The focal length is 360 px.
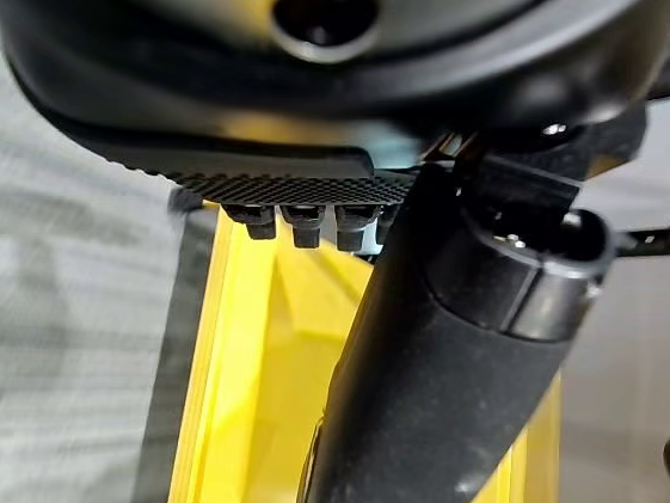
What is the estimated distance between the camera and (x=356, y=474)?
7.2 centimetres

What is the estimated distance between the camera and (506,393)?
6.1cm

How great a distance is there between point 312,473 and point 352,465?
1.7 cm

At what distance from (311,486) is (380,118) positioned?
3.26 inches

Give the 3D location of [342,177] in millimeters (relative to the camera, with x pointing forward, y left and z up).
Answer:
(70, -1, 14)

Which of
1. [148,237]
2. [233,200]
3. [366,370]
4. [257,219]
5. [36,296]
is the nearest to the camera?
[366,370]

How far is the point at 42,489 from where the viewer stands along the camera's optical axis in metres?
0.51

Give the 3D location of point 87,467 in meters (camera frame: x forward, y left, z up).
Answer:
(0.555, 0.392, -0.343)

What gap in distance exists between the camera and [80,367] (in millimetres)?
555

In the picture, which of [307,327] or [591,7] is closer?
[591,7]

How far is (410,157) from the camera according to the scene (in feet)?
0.20

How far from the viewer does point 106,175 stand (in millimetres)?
598

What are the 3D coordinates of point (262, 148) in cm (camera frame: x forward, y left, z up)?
(6.3, 1.3, 1.8)

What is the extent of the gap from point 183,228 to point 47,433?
0.38 metres

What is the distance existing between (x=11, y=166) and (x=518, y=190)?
2.182ft

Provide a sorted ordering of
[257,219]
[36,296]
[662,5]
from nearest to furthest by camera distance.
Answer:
[662,5] < [257,219] < [36,296]

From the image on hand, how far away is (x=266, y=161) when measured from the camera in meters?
0.07

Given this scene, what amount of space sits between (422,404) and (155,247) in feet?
2.25

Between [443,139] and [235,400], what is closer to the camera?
[443,139]

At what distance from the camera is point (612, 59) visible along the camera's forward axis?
46 mm

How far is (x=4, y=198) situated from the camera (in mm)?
497

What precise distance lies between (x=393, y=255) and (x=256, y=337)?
0.55m

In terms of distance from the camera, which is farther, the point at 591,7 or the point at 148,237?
the point at 148,237
